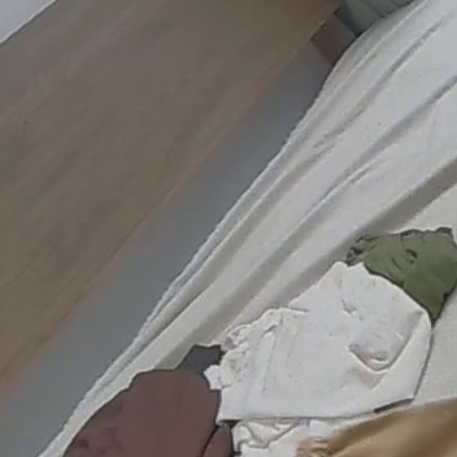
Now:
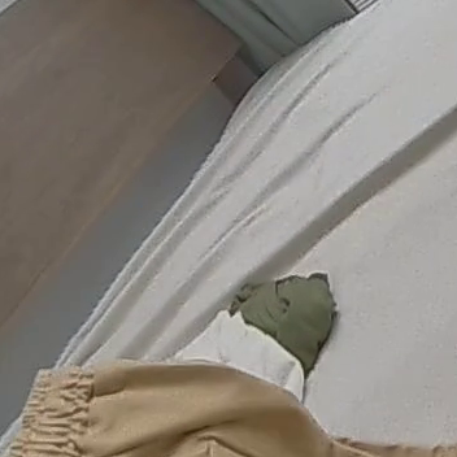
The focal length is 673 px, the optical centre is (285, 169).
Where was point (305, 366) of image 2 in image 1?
[432, 316]
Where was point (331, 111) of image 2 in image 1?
[441, 70]
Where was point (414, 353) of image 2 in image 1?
out of view
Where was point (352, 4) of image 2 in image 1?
out of view
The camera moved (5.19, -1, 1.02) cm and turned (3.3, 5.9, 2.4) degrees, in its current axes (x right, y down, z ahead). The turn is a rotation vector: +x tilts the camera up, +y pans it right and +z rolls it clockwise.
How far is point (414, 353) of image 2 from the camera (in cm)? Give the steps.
In image 1: out of view, so can't triangulate
Depth ≈ 42.3 cm
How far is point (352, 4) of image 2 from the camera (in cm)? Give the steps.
In image 1: out of view, so can't triangulate
Depth ≈ 141.6 cm
